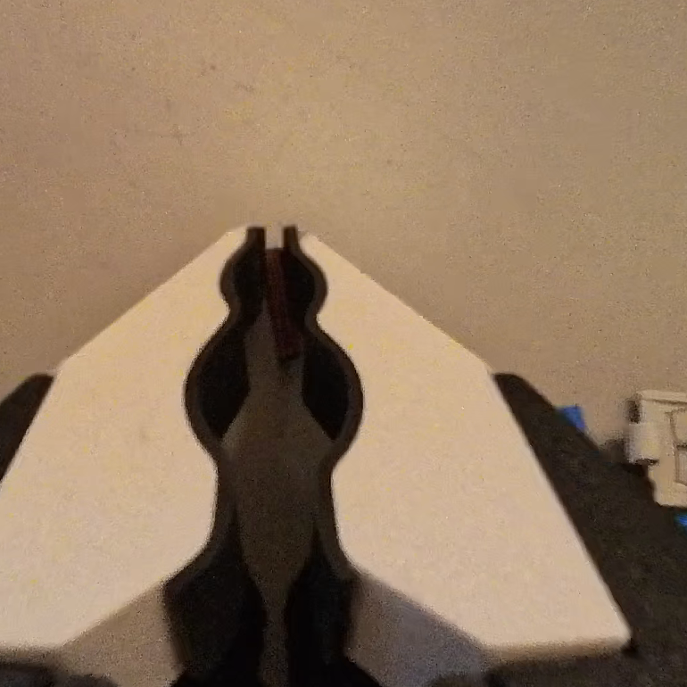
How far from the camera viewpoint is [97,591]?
6.8 cm

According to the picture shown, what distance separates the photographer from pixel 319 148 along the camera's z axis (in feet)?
0.533

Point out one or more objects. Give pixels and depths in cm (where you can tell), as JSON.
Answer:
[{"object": "table", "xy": [447, 12], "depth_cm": 17.8}, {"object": "short brown axle", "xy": [282, 305]}]

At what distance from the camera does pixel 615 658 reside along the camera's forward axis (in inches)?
2.62

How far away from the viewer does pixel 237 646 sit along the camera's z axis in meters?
0.137
